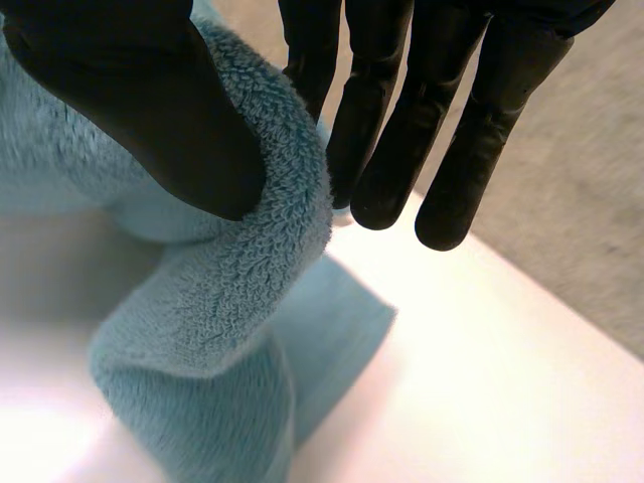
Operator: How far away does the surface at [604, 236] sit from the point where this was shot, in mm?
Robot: 580 millimeters
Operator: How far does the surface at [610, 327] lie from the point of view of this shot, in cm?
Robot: 59.4 centimeters
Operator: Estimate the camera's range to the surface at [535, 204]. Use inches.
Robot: 24.5 inches
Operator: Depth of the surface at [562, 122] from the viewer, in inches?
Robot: 22.8 inches
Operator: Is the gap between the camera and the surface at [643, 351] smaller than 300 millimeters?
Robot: no
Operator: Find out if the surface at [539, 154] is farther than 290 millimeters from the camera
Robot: yes
